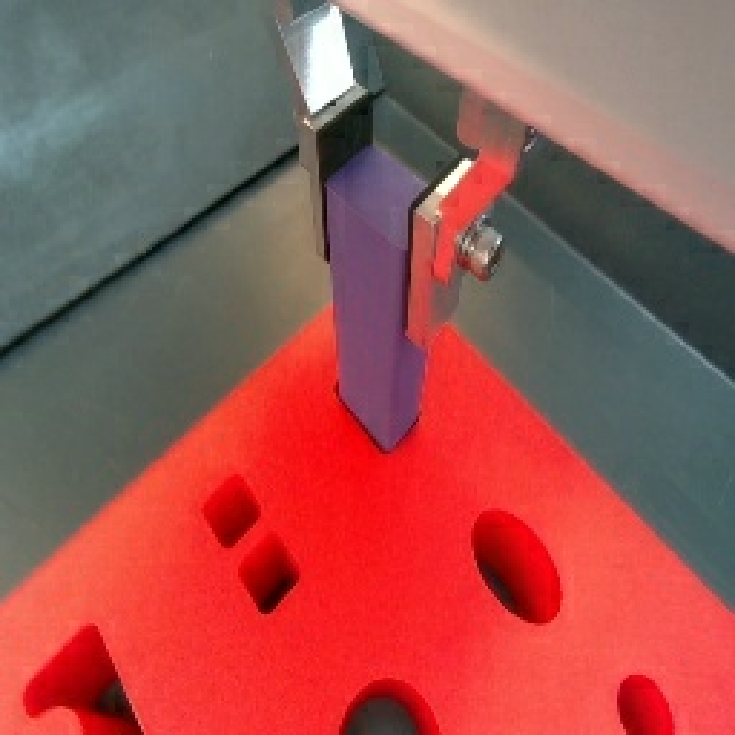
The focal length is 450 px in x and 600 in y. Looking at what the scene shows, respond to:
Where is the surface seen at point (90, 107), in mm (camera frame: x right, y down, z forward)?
(-167, -121, 276)

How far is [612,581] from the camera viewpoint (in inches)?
6.62

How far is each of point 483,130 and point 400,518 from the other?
4.54 inches

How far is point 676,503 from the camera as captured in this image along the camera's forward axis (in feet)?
0.770

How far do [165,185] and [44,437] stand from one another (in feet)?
0.457

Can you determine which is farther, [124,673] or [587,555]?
[587,555]

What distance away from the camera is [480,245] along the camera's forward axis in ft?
0.353

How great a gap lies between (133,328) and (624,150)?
27.3 cm

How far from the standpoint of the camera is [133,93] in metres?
0.288

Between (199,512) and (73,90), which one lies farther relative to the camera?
(73,90)

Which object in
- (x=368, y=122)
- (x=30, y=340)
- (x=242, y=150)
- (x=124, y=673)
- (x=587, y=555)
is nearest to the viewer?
(x=368, y=122)

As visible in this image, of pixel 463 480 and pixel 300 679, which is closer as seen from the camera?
pixel 300 679

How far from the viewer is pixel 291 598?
0.163 metres

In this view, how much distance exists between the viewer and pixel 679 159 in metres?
0.061

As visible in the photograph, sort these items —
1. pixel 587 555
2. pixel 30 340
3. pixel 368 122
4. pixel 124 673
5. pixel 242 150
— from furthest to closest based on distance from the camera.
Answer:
1. pixel 242 150
2. pixel 30 340
3. pixel 587 555
4. pixel 124 673
5. pixel 368 122

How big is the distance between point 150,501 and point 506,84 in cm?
16.8

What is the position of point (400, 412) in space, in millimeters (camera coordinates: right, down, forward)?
(16, 13, 176)

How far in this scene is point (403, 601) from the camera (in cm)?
16.4

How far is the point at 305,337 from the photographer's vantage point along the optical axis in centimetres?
21.3

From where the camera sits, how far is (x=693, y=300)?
267 millimetres

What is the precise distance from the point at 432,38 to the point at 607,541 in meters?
0.160

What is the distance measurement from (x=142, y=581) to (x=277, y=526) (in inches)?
2.00

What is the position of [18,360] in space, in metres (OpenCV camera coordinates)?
(-0.201, -0.003, 0.261)
